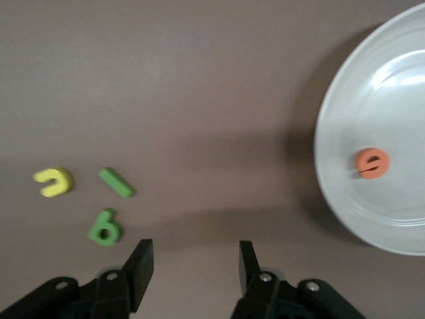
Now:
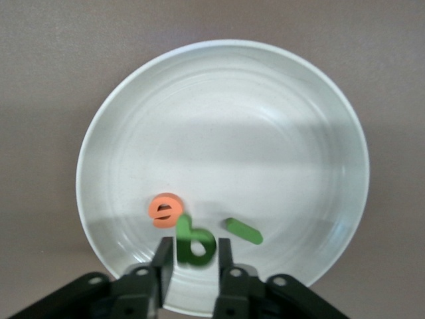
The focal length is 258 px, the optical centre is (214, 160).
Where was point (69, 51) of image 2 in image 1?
[286, 40]
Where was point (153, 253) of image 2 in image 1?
[361, 205]
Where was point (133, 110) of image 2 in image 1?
[348, 77]
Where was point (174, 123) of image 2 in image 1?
[377, 84]
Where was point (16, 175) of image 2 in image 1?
[242, 152]
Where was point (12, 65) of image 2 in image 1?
[242, 59]
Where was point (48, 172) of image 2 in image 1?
[268, 145]
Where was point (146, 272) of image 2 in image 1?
on the gripper
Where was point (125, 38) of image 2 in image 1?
[331, 21]
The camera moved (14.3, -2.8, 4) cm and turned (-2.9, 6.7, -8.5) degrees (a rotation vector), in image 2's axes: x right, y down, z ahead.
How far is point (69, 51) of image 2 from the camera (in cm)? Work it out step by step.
In image 1: (286, 40)
Lens distortion: small
Without the rotation = (286, 40) rotated by (2.9, -6.7, 8.5) degrees = (273, 37)
Shift in x = 273 - 69 = 204 px
Pixels from centre = 273 - 214 = 59 px
Depth = (focal length * move right - pixels from centre * move ahead) / shift = (258 * 14.3 - 59 * 4) / 204 = (3689.4 - 236) / 204 = 3453.4 / 204 = 16.9 cm
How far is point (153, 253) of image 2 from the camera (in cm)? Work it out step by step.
In image 1: (361, 205)
Lens distortion: small
Without the rotation = (361, 205) rotated by (2.9, -6.7, 8.5) degrees = (316, 207)
Shift in x = 316 - 153 = 163 px
Pixels from centre = 316 - 214 = 102 px
Depth = (focal length * move right - pixels from centre * move ahead) / shift = (258 * 14.3 - 102 * 4) / 163 = (3689.4 - 408) / 163 = 3281.4 / 163 = 20.1 cm
